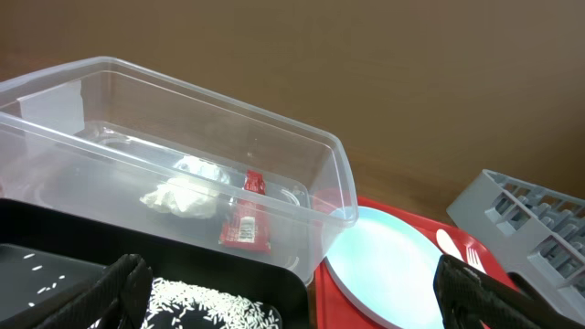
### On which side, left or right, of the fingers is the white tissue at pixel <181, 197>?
left

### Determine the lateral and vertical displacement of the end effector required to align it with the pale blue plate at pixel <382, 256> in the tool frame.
0.114 m right / 0.200 m down

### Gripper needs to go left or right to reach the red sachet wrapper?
left

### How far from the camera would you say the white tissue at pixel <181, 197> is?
0.242 m

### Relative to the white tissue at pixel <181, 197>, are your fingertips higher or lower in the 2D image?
lower

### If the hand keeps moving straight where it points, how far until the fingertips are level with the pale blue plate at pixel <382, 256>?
0.219 m

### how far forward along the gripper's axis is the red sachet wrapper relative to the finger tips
0.137 m

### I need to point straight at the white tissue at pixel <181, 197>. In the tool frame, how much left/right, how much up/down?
0.091 m left / 0.058 m down

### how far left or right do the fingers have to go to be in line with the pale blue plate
0.114 m right

